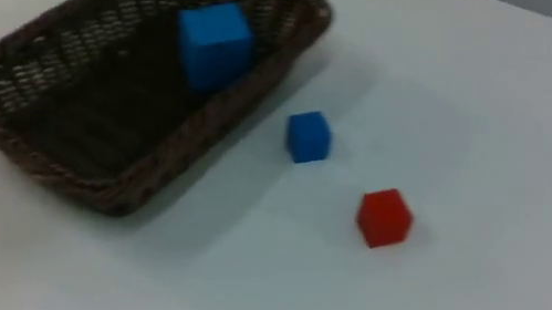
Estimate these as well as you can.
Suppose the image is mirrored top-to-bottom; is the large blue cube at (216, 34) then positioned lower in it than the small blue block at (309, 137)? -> yes
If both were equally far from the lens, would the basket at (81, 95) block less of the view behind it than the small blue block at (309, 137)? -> no
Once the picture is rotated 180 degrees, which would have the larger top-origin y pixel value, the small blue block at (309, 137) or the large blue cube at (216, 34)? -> the large blue cube
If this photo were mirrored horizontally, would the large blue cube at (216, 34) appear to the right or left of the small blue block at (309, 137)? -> right
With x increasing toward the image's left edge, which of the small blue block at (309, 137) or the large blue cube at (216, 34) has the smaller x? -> the small blue block
